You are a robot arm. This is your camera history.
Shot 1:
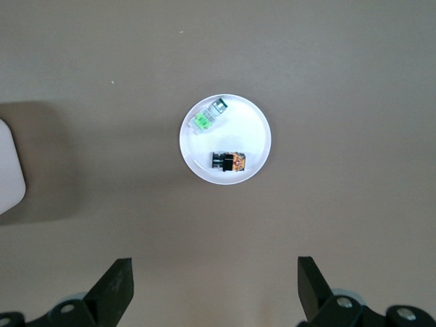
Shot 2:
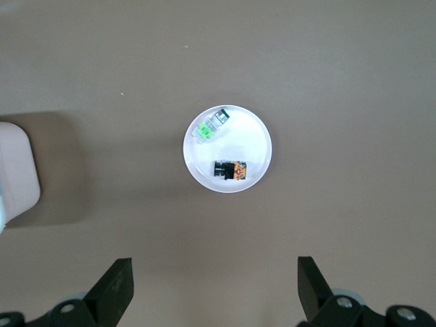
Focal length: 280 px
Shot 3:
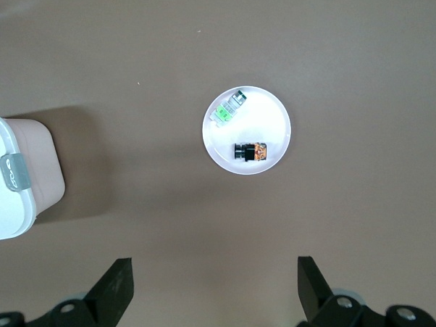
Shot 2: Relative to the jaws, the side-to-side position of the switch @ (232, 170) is 1.2 centimeters to the right.
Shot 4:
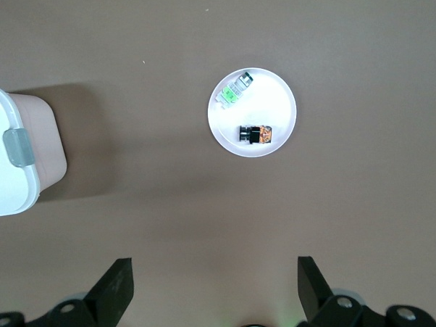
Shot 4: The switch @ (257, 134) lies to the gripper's right.
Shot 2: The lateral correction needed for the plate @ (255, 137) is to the right.
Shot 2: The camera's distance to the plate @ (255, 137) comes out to 59.2 centimeters.
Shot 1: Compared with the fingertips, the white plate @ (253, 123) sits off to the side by 5.5 centimeters to the right.
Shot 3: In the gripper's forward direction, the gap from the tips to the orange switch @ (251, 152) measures 43.0 centimeters.
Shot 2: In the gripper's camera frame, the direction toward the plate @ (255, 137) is up.
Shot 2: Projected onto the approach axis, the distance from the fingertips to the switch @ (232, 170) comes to 42.7 centimeters.
